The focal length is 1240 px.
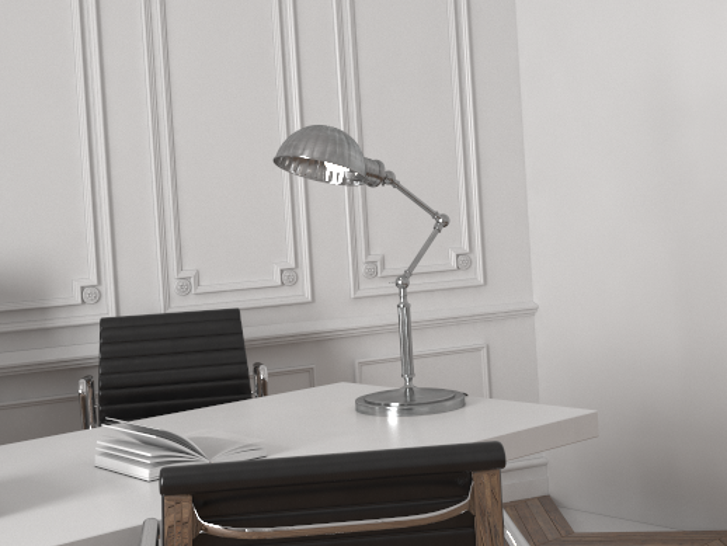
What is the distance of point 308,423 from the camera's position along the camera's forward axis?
2.92 meters

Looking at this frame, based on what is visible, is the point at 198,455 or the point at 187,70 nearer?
the point at 198,455

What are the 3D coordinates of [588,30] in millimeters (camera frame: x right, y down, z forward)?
(874, -944, 4815)

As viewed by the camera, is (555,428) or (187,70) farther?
(187,70)

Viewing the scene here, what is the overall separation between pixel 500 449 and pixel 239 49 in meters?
3.12

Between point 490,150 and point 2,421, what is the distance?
218 centimetres

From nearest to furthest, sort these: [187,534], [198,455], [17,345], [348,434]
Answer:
1. [187,534]
2. [198,455]
3. [348,434]
4. [17,345]

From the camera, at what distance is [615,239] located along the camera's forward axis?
482 centimetres

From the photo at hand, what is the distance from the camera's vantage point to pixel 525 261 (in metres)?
5.13

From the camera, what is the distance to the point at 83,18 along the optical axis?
431 centimetres

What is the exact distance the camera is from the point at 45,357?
425cm

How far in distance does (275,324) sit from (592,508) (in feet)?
4.90

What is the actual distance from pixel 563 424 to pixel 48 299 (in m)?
2.15

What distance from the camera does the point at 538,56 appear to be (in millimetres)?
5016

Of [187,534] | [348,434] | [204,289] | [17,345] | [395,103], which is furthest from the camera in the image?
[395,103]

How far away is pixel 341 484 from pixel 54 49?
2941 mm

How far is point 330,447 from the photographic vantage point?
263 centimetres

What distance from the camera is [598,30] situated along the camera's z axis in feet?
15.7

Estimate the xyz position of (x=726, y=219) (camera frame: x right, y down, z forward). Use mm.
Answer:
(1287, -191, 4447)

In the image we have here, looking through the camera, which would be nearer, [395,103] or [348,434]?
[348,434]

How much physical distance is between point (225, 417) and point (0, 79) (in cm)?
177

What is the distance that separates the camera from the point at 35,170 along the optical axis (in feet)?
14.0

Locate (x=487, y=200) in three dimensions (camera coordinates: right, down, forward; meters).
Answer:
(0.50, -0.30, 5.05)
